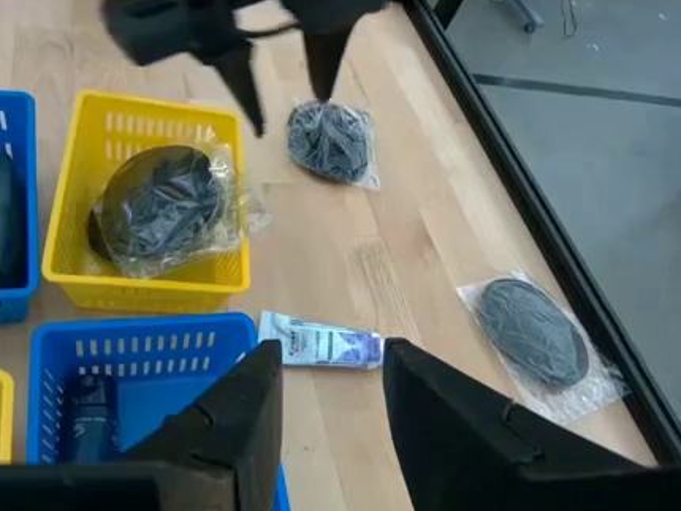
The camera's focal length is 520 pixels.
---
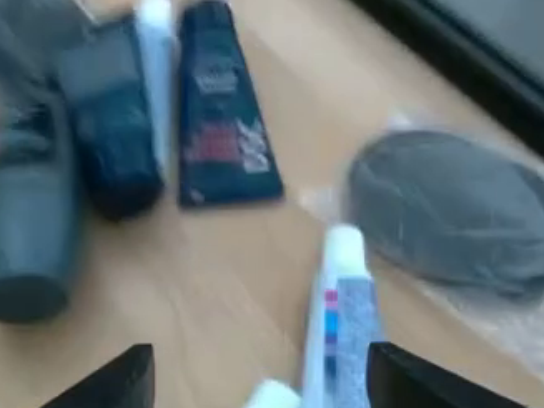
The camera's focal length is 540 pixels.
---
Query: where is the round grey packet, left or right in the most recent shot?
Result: right
